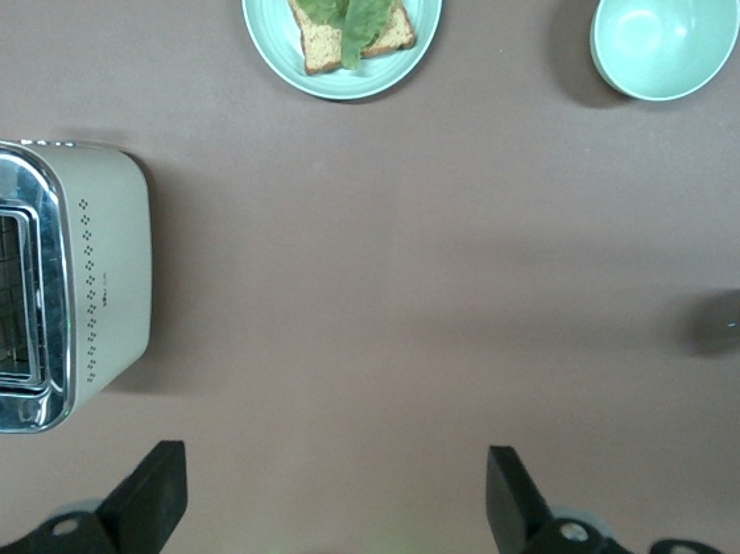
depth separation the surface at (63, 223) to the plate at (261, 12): 11.0 centimeters.
